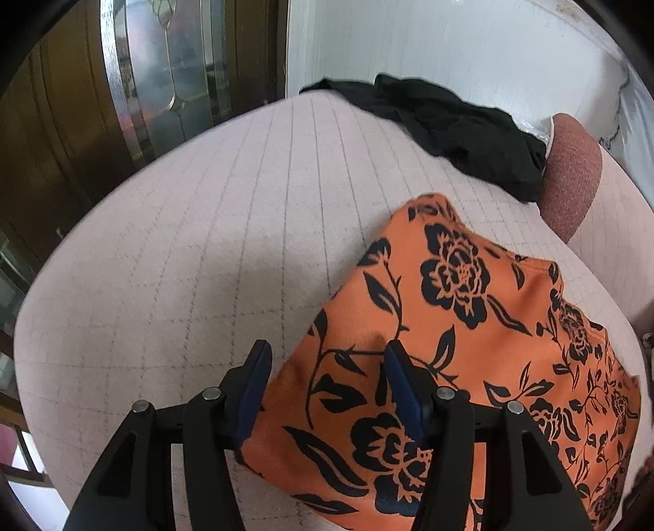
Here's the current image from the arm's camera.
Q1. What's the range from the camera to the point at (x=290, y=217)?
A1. ~23.6cm

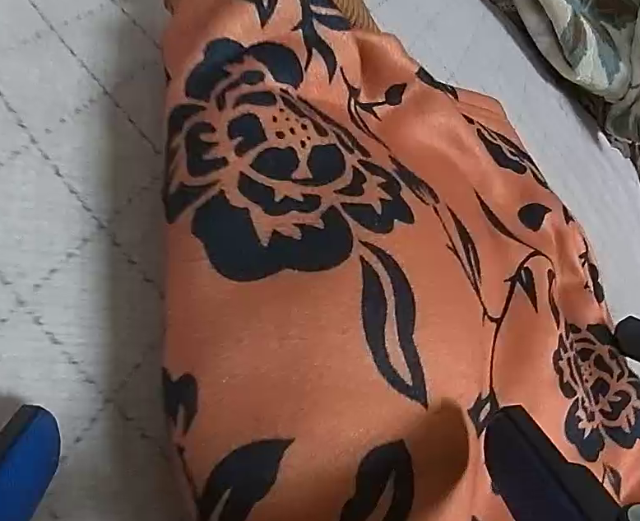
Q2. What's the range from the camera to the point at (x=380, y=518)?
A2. ~10.2cm

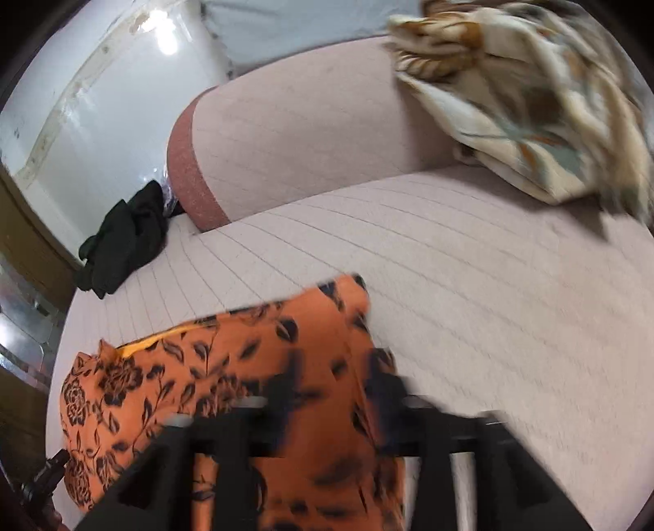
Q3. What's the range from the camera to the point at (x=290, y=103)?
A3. ~26.2cm

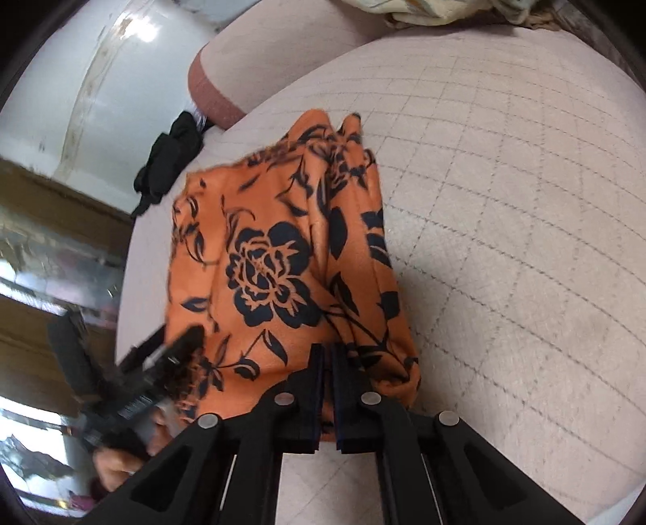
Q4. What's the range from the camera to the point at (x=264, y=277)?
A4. ~13.8cm

